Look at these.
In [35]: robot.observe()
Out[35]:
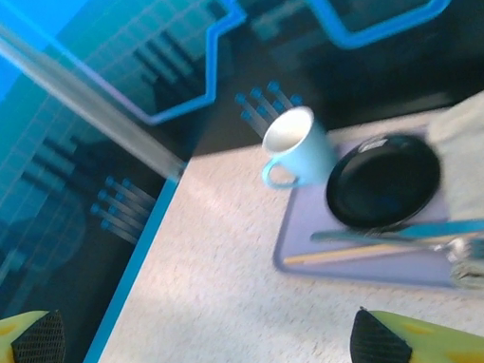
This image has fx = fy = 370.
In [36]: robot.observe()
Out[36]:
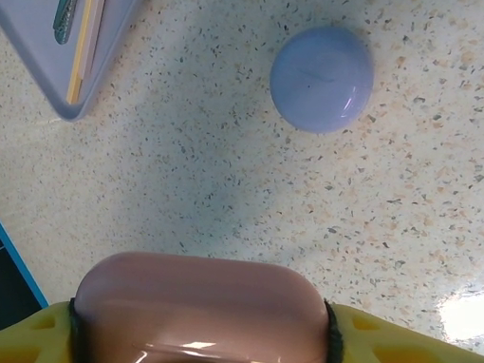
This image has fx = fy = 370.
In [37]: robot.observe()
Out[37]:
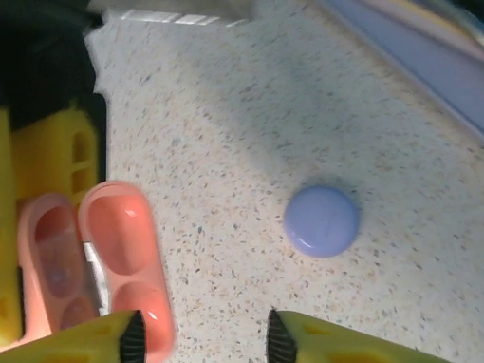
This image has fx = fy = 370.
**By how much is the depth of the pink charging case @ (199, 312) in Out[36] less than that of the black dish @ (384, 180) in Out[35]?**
16.5 inches

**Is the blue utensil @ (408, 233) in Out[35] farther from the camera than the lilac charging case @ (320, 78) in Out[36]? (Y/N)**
Y

